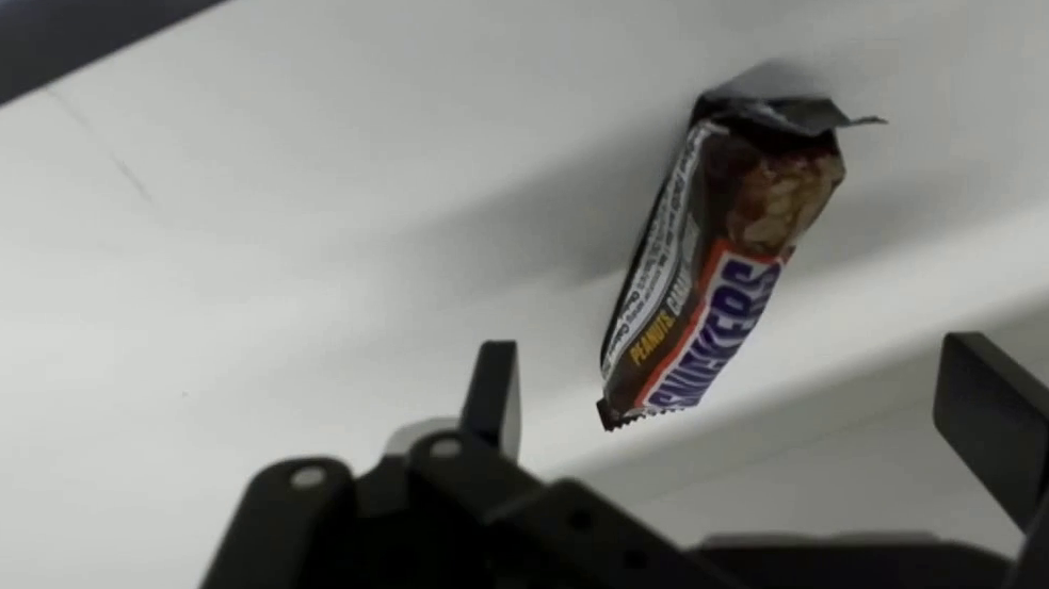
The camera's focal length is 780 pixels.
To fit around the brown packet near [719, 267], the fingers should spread 3.6 cm.
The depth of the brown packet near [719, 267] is 17.8 cm.
